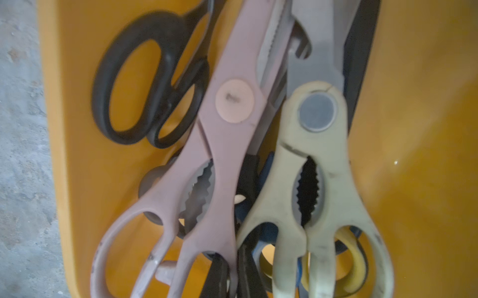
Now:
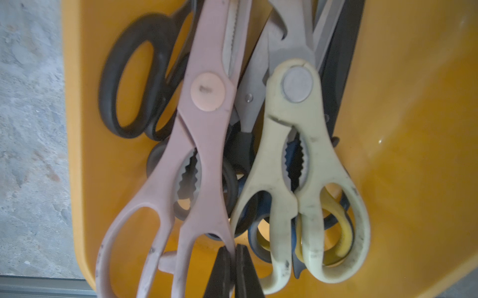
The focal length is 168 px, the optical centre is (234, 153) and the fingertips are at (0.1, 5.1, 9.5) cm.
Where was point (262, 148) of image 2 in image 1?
[271, 178]
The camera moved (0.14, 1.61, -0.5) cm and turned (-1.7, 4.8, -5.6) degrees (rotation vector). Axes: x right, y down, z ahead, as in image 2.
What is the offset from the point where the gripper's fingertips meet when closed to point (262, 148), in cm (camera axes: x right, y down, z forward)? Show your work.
In image 1: (271, 178)
Lens distortion: small
Corrected for the turn = (271, 178) rotated by (1.7, -4.8, 5.6) degrees = (254, 175)
Parallax in y = 175 − 148 = 27 px
Pixels from centre = 175 − 153 = 22 px
Depth = (focal length × move down − pixels from centre × move ahead) ÷ parallax = (168 × 1.61 − 22 × (-0.5)) ÷ 27 = (270.48 − (-11)) ÷ 27 = 281.48 ÷ 27 = 10.4 cm
Right of the camera = (x − centre x) × depth ÷ focal length = (262 − 234) × 10.4 ÷ 168 = 1.7 cm
Down from the camera = (y − centre y) × depth ÷ focal length = (148 − 153) × 10.4 ÷ 168 = -0.3 cm
Offset = (right, down, depth) − fingertips = (1.7, -0.3, 10.4) − (0.1, 5.1, 9.5) = (1.6, -5.4, 0.9) cm
Would the fingertips close on that exact spot? no
